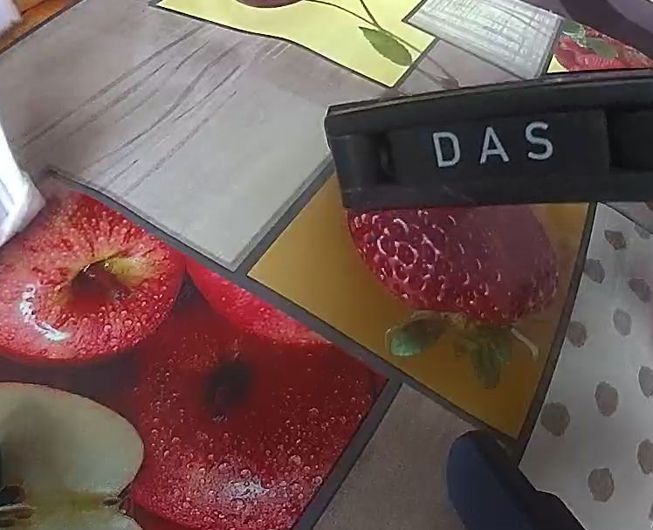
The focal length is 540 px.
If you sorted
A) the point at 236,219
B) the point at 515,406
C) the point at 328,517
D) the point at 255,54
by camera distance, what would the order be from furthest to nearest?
the point at 255,54
the point at 236,219
the point at 515,406
the point at 328,517

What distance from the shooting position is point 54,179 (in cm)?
14.6

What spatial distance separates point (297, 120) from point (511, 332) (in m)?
0.10

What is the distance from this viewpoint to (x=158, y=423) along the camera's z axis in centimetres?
10.9

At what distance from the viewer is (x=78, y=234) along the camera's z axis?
0.14 m

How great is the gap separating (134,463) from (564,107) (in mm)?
104

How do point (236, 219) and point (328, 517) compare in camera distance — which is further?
point (236, 219)

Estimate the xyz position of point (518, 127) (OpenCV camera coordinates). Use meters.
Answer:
(0.031, -0.021, 0.079)

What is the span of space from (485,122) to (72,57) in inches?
6.89

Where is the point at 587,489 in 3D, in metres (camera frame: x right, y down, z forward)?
(0.068, 0.053, 0.114)

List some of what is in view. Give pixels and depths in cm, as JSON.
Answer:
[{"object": "fruit-print table", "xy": [231, 130], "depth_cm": 16.8}]

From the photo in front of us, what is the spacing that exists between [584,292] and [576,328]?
1.4 centimetres

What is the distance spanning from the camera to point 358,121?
92 mm

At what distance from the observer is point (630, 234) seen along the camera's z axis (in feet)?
0.56

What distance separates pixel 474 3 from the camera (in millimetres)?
245

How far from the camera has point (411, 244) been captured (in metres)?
0.15

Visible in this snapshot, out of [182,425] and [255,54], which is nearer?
[182,425]

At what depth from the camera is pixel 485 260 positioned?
0.15 metres
